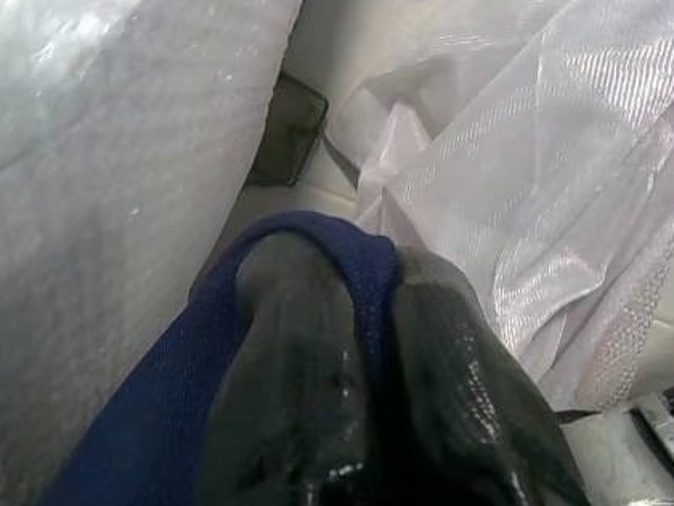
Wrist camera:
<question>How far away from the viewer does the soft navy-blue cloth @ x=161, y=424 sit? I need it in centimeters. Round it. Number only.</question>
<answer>11</answer>
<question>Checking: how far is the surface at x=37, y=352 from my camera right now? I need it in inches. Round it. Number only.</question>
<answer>5</answer>
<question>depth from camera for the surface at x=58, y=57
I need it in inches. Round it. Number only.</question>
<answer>4</answer>
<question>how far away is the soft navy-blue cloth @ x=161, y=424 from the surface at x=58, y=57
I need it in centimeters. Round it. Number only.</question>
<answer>7</answer>
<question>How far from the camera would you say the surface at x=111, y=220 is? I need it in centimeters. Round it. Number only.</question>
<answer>14</answer>
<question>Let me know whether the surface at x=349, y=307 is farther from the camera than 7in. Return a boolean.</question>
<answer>False</answer>
